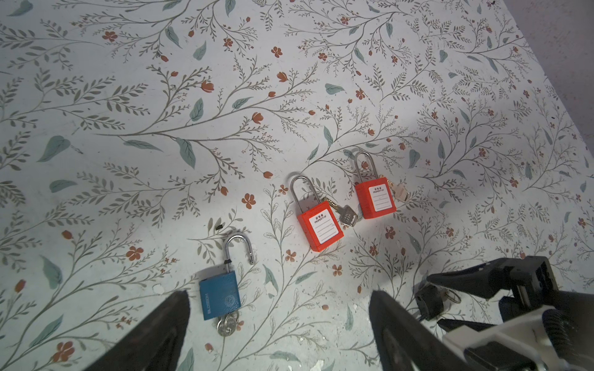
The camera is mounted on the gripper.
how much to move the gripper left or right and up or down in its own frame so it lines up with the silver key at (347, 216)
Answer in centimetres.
right: 9.3 centimeters, down: 7.3 centimeters
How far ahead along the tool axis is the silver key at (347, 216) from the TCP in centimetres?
16.5 centimeters
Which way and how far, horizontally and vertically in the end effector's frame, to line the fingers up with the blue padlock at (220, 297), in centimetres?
left: 5.8 centimeters, down: 10.3 centimeters
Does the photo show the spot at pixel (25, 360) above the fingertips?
no
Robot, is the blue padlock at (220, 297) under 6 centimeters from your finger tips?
no
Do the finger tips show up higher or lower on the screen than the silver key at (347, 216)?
lower
